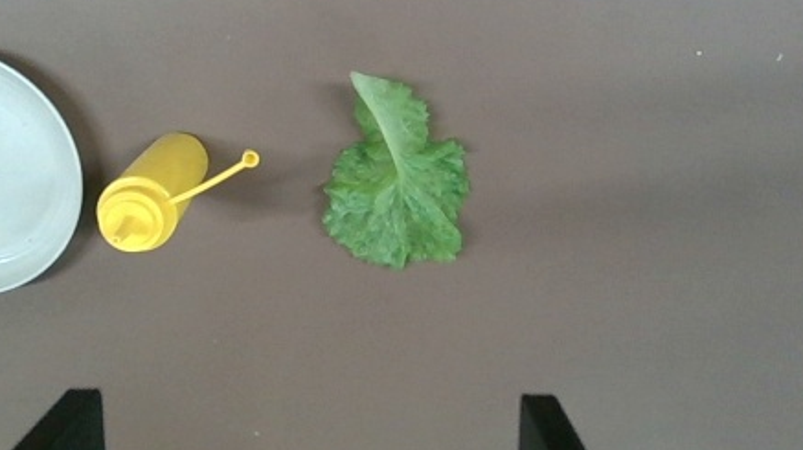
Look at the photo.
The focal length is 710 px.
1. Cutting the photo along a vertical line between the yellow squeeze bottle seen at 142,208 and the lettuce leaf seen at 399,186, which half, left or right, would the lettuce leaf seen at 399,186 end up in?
right
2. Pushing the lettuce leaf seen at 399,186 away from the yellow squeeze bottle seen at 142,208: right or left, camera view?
right
